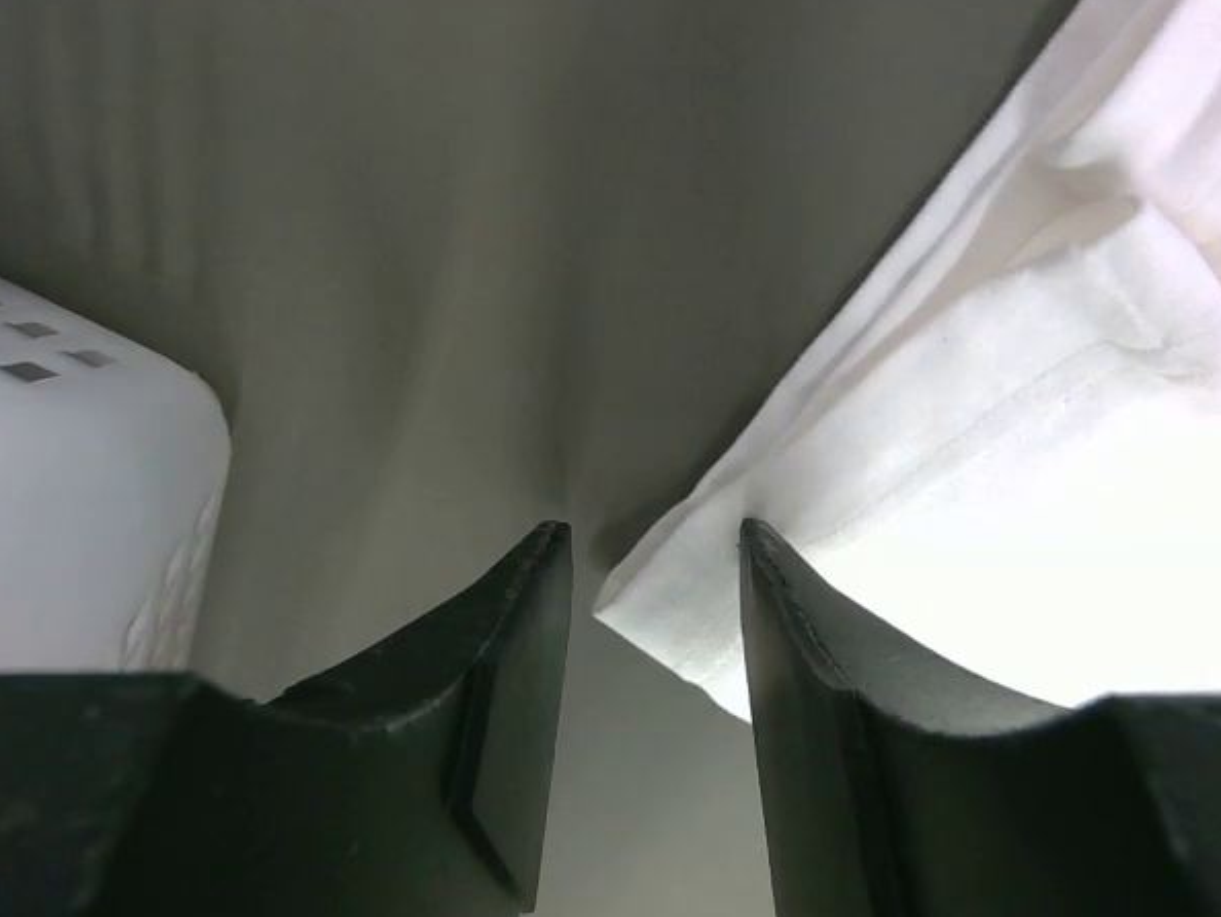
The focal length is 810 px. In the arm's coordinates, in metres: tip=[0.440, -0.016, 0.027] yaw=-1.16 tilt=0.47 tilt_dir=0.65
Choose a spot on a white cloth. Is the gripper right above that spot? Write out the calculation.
White cloth: pixel (1028, 447)
Going straight down, the gripper lands at: (656, 524)
Gap right in the image ≈ 0.065 m
Gap up in the image ≈ 0.021 m
Image right, in the arm's axes = (cos(yaw), sin(yaw)) = (cos(-1.16), sin(-1.16)) = (0.399, -0.917)
Image up, in the arm's axes = (-sin(yaw), cos(yaw)) = (0.917, 0.399)
Move = gap right · image right + gap up · image up = 0.065 · (0.399, -0.917) + 0.021 · (0.917, 0.399) = (0.045, -0.051) m
Target = tip + move = (0.440, -0.016) + (0.045, -0.051) = (0.485, -0.067) m
Distance to move = √(0.045² + (-0.051)²) = 0.068 m
Lined up (within 0.02 m)? 0.068 ≥ 0.02, so no
